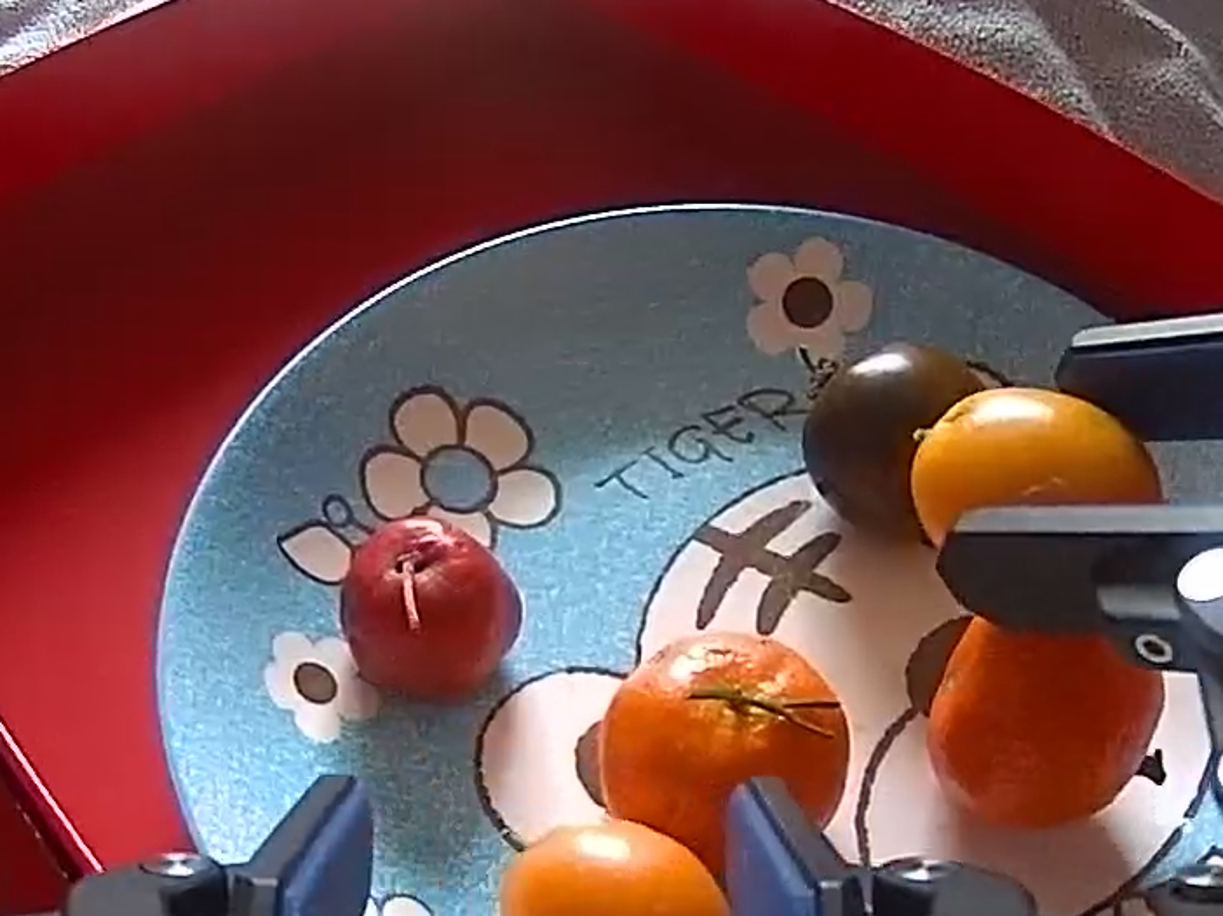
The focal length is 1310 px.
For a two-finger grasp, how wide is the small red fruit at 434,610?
About 3.0 cm.
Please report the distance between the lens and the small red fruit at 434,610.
Depth: 21.0 cm.
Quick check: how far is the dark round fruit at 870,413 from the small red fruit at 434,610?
Looks like 8.8 cm.
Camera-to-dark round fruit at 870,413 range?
Roughly 23.4 cm from the viewpoint.
